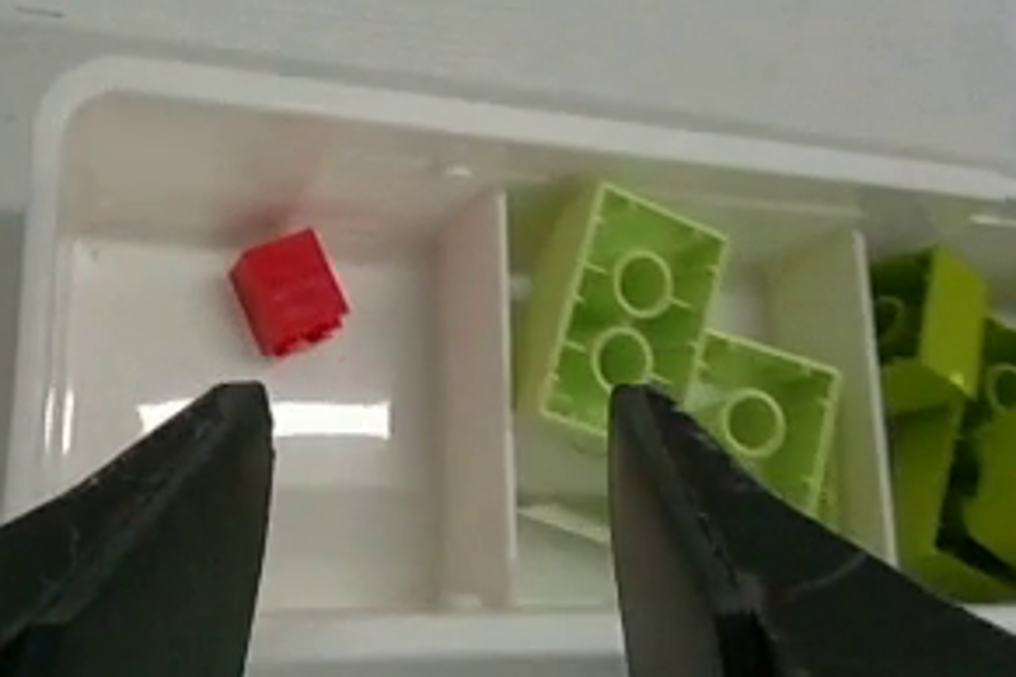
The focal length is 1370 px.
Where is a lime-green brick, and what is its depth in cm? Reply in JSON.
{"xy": [630, 270], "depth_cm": 27.1}
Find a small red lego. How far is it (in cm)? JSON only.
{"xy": [288, 294], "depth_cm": 27.2}
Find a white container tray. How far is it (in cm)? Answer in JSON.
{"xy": [413, 549], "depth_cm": 28.6}
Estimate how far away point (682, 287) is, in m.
0.28
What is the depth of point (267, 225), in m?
0.28
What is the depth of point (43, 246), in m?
0.22
